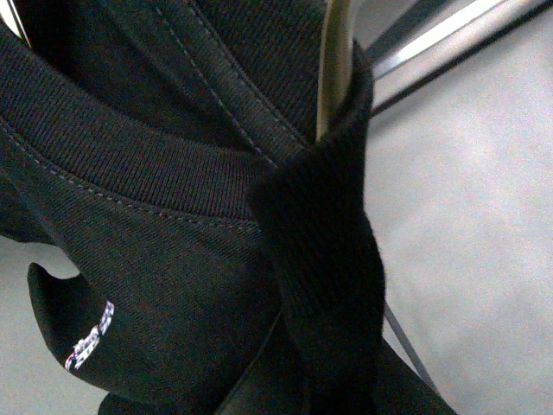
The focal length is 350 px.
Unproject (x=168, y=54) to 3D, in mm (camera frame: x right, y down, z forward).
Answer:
(-25, -37, 81)

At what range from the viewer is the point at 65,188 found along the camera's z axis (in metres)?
0.091

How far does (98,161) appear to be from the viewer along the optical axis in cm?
9.0

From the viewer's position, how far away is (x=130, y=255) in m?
0.095

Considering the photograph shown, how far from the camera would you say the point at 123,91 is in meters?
0.094

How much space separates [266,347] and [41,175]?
75 millimetres

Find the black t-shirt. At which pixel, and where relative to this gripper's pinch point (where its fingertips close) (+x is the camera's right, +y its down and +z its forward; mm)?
(147, 277), offset (-46, 0, -6)

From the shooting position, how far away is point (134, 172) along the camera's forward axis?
0.295 ft

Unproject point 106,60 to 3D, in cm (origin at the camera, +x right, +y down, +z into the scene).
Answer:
(-4.7, -4.2, 9.5)

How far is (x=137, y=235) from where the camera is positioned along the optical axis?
0.302 feet

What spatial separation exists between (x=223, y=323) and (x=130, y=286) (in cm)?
2.8

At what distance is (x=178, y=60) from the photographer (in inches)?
3.12

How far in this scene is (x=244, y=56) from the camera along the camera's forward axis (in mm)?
71

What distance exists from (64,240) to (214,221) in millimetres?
47
